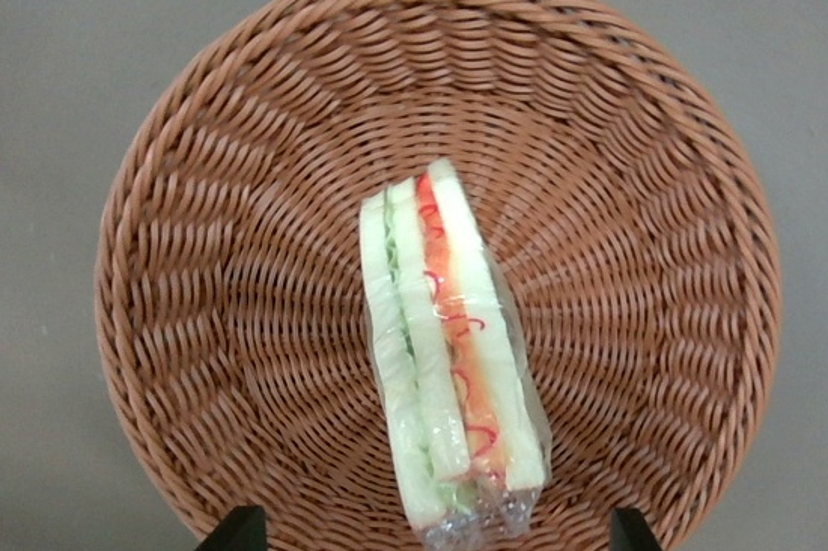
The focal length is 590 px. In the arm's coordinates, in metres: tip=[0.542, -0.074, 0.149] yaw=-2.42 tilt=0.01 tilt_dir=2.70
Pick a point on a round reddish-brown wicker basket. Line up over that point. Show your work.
Round reddish-brown wicker basket: at (661, 262)
Going straight down, the gripper lands at: (446, 487)
Offset right in the image ≈ 0.100 m
Offset up in the image ≈ 0.062 m
Image right, in the arm's axes = (cos(yaw), sin(yaw)) = (cos(-2.42), sin(-2.42)) = (-0.751, -0.661)
Image up, in the arm's axes = (-sin(yaw), cos(yaw)) = (0.661, -0.751)
Move = offset right × image right + offset up × image up = 0.100 × (-0.751, -0.661) + 0.062 × (0.661, -0.751) = (-0.034, -0.113) m
Goal = tip + move = (0.542, -0.074) + (-0.034, -0.113) = (0.508, -0.187) m
Length of the move = √((-0.034)² + (-0.113)²) = 0.118 m
Lined up before the move (within 0.02 m)? 0.118 ≥ 0.02, so no
